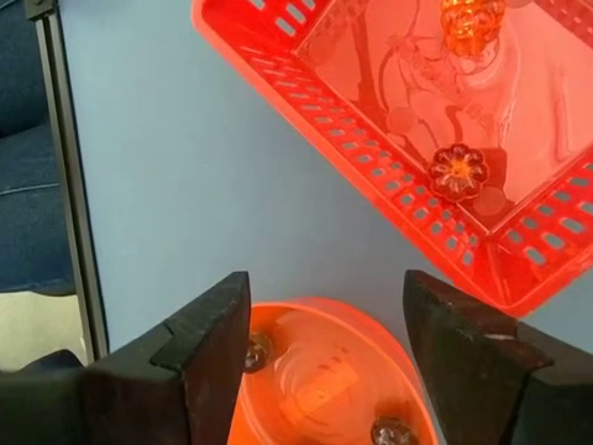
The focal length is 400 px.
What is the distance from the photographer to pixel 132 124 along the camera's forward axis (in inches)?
9.31

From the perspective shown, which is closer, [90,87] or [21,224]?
[90,87]

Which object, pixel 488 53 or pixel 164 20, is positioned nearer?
pixel 488 53

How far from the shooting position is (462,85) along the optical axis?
0.547 feet

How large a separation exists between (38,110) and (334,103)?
0.499 metres

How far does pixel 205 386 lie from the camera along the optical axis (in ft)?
0.219

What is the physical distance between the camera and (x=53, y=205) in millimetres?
445

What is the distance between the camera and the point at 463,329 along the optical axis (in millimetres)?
79

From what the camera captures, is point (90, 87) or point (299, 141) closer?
point (299, 141)

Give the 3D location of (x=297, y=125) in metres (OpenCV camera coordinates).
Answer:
(0.000, -0.033, 0.136)

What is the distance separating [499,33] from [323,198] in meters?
0.100

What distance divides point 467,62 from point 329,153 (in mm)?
80

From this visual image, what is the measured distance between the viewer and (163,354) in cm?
6.2

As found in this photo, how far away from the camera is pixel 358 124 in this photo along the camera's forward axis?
17.7 centimetres

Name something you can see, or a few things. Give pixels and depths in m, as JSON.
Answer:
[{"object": "orange bowl", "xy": [325, 370], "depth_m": 0.201}]

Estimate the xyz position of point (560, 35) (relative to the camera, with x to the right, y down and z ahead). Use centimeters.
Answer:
(10.0, -7.1, 15.3)

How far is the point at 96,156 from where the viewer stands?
25.0 cm

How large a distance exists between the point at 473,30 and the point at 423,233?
9.2 cm
